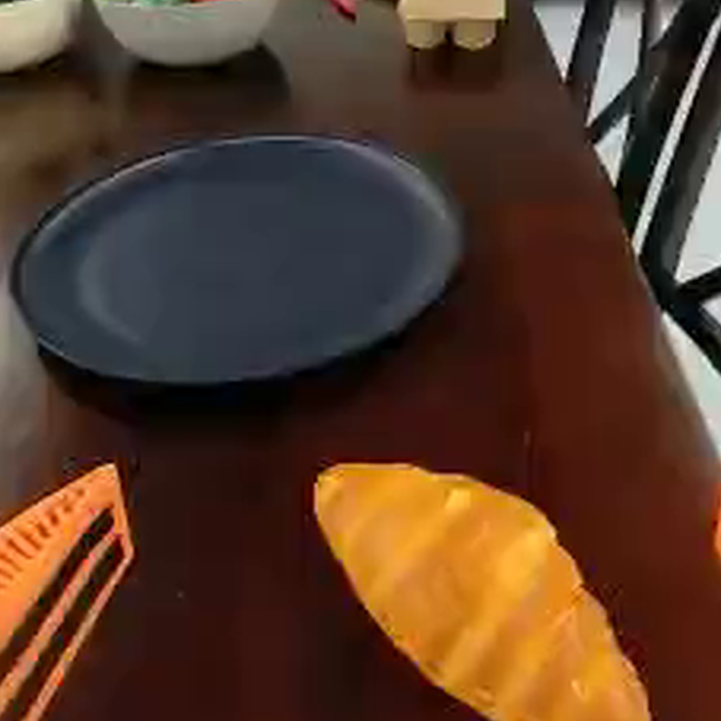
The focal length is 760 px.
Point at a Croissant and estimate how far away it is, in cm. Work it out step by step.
Pixel: (462, 573)
Edge pixels: (410, 657), (570, 559)
Span in the image = sqrt((570 - 410)^2 + (657 - 559)^2) = 188 px
Real span ≈ 6.0 cm
Depth = focal length * real span / span in the image = 760 * 6.0 / 188 = 24.3 cm
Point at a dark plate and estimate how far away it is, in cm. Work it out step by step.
Pixel: (242, 258)
Edge pixels: (13, 289), (458, 233)
Span in the image = sqrt((458 - 13)^2 + (289 - 233)^2) = 449 px
Real span ≈ 24.7 cm
Depth = focal length * real span / span in the image = 760 * 24.7 / 449 = 41.8 cm
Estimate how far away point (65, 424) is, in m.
0.351
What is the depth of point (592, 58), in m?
1.043
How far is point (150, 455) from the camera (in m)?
0.335
